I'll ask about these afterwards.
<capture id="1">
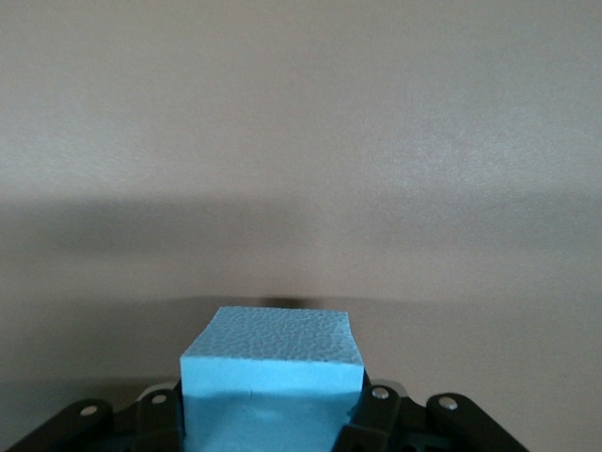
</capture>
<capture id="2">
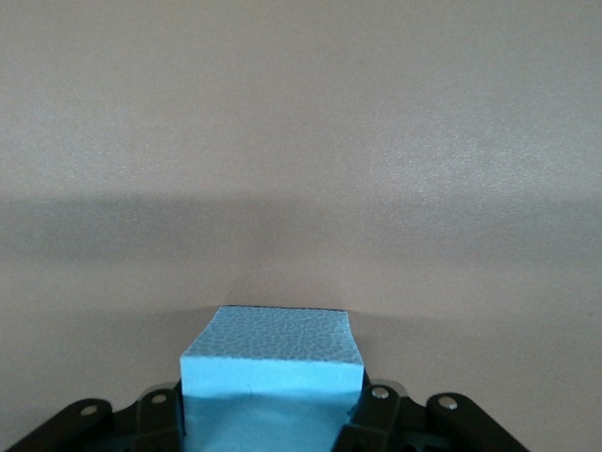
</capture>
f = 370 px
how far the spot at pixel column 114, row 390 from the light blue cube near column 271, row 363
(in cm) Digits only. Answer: 10.9
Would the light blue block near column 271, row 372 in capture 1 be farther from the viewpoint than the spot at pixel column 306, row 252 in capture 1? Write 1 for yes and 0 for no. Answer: 0
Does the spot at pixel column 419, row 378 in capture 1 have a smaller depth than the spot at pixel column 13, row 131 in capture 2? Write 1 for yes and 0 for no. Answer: 0
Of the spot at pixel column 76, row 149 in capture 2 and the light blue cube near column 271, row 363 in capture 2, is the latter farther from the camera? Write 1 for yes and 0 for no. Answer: 0
